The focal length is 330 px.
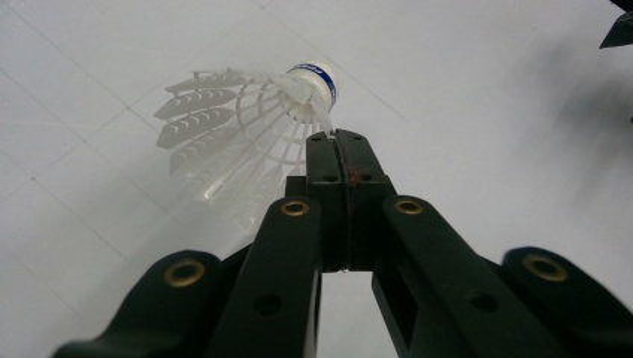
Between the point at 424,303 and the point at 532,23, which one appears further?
the point at 532,23

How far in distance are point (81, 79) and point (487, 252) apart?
275 millimetres

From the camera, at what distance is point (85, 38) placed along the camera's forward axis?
20.2cm

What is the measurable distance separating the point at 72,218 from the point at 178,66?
4.31 inches

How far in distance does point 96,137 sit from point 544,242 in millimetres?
293

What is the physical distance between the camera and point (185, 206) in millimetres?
181

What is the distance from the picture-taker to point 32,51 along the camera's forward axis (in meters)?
0.192

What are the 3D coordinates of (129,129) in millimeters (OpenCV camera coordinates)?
(-110, -30, 189)

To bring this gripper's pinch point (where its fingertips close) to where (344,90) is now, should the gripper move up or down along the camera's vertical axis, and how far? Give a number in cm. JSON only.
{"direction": "up", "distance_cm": 5.9}

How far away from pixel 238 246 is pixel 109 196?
0.244 feet

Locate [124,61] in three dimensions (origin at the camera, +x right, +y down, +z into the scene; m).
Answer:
(-0.121, -0.074, 0.203)

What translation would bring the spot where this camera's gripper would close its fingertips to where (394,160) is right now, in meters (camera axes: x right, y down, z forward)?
(0.048, -0.008, 0.112)

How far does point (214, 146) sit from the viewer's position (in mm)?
185

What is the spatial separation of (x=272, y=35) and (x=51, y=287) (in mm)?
200

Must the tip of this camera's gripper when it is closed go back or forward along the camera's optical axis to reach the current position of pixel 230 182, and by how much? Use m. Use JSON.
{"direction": "forward", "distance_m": 0.078}

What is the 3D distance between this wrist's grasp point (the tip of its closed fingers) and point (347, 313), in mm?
107

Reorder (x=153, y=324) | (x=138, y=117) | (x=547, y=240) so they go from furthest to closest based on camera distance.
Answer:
(x=547, y=240) → (x=138, y=117) → (x=153, y=324)

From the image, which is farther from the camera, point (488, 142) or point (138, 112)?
point (488, 142)

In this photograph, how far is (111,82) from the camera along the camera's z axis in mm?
196

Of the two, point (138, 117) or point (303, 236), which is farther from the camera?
point (138, 117)

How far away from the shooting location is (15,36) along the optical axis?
0.193 m

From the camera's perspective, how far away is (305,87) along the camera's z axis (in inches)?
6.28

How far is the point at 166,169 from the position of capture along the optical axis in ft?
0.608

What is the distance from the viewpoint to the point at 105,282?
160 mm

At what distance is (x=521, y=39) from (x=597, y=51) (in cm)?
8.1

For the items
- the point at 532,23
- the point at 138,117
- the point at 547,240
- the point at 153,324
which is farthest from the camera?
the point at 532,23

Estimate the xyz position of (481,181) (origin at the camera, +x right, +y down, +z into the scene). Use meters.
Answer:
(0.116, 0.001, 0.229)
